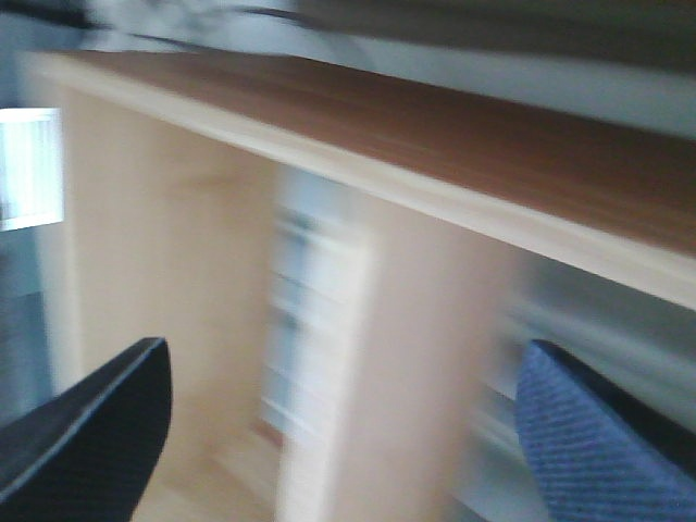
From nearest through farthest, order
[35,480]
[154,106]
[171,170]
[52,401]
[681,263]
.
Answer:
1. [35,480]
2. [52,401]
3. [681,263]
4. [154,106]
5. [171,170]

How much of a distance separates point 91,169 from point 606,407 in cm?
42.3

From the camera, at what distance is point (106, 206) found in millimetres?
448

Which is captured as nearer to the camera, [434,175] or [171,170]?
[434,175]

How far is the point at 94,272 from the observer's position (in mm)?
458

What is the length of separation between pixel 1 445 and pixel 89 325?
436 millimetres

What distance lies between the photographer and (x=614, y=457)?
84 mm

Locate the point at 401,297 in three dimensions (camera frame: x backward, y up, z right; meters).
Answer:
(-0.290, -0.030, 0.029)

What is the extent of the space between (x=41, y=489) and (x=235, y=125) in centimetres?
21.9

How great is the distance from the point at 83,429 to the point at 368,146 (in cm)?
18.0

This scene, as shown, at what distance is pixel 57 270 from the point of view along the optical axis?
1.456ft

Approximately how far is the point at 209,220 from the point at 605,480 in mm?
513

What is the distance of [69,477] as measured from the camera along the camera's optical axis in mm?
80

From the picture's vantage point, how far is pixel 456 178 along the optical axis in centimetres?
20.7

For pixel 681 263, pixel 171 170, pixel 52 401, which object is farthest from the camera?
pixel 171 170

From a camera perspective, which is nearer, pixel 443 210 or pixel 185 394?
pixel 443 210

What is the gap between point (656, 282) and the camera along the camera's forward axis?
165 millimetres

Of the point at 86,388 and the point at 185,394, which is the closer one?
the point at 86,388

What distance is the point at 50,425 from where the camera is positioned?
0.083 m

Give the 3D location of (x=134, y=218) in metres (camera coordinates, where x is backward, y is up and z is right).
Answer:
(-0.476, 0.022, -0.188)

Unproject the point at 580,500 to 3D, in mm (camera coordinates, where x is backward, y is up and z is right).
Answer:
(-96, -45, 41)

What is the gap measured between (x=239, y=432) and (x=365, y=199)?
1.909ft

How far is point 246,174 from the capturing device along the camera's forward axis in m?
0.588
